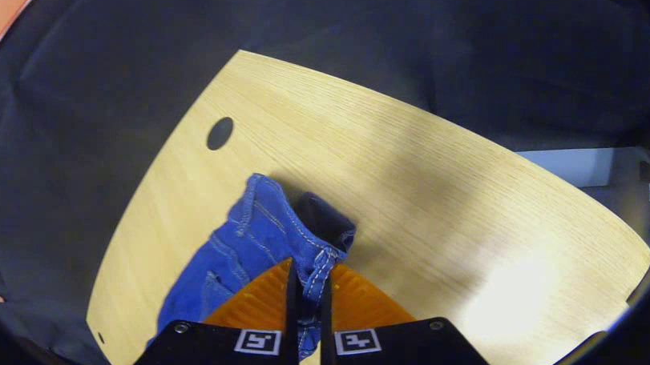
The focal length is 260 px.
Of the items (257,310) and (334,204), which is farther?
(334,204)

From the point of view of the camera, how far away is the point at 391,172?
0.681 ft

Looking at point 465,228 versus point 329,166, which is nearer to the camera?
point 465,228

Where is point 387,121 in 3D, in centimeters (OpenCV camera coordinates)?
(5.8, -6.2, 22.5)

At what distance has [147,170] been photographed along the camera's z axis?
1.347 ft

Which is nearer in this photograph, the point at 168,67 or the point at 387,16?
the point at 168,67

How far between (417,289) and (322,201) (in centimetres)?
11.0

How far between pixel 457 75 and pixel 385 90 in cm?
20.1

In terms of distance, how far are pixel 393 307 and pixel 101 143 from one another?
46.3cm

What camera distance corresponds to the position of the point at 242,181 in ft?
0.92

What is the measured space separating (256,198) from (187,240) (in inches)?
6.00

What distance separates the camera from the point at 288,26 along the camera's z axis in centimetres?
38.5

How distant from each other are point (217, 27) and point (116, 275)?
1.889 ft

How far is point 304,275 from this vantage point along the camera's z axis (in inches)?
5.27

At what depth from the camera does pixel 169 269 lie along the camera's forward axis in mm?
289

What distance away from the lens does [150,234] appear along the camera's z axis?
336mm

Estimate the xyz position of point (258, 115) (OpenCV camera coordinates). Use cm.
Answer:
(-8.4, -9.5, 30.7)

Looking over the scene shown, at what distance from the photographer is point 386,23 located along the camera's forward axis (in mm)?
406

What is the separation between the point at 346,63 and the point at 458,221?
1.453ft

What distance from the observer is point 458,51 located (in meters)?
0.47

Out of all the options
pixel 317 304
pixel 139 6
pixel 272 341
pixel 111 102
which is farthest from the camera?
pixel 111 102

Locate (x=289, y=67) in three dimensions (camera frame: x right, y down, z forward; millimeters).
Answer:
(-47, -177, 317)

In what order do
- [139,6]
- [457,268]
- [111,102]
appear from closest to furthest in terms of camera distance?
[457,268] < [139,6] < [111,102]
